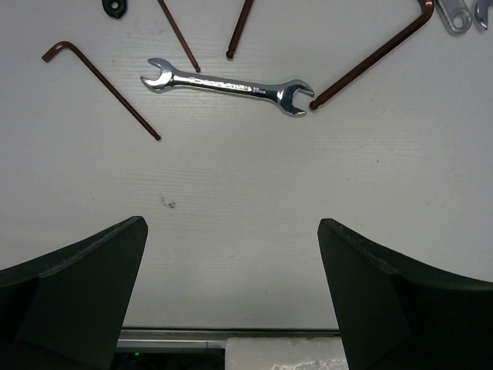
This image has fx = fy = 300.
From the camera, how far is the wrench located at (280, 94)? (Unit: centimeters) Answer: About 32.1 centimeters
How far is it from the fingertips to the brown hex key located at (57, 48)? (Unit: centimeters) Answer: About 29.7 centimeters
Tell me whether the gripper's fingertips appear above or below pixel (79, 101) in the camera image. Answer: Below
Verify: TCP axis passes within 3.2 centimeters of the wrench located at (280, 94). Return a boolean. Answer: False
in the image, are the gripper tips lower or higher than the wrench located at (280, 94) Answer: Lower
